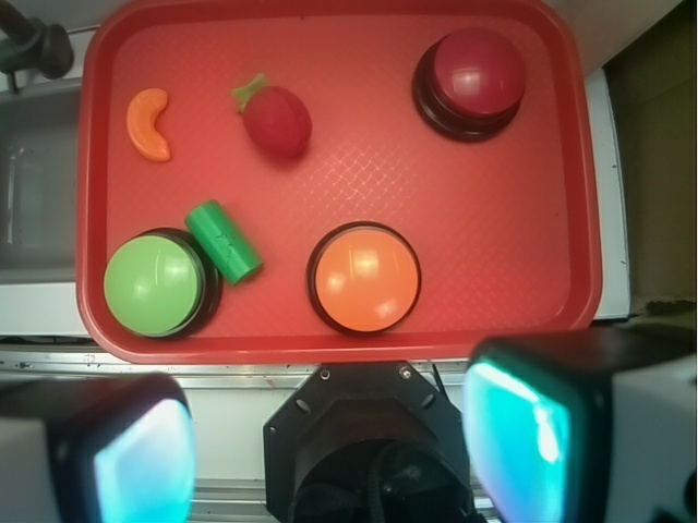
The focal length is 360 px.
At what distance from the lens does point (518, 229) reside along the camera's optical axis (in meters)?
0.287

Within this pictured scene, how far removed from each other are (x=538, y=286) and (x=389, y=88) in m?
0.201

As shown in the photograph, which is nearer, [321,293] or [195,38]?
[321,293]

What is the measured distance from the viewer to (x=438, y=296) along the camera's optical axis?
284mm

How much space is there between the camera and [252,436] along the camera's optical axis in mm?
279

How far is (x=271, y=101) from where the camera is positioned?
24.3cm

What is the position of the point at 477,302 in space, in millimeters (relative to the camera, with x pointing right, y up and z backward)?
(116, -28, -284)

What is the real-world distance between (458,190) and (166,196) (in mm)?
235

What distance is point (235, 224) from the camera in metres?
0.275

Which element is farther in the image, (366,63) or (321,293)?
(366,63)

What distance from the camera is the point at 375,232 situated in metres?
0.249

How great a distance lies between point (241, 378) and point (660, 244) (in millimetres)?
349

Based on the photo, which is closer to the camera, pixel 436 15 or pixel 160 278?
pixel 160 278

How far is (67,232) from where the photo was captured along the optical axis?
0.950 ft

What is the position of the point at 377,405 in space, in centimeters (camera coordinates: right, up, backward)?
(3.2, -9.7, -24.8)

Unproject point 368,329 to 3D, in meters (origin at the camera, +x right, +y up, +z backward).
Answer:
(0.026, -0.044, -0.252)

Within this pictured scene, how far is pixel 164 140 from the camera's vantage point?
0.283 meters

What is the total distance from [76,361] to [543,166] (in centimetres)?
41.9

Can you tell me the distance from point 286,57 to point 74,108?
0.189 meters

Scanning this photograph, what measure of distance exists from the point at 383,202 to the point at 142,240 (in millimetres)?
184

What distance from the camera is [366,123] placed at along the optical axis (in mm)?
289
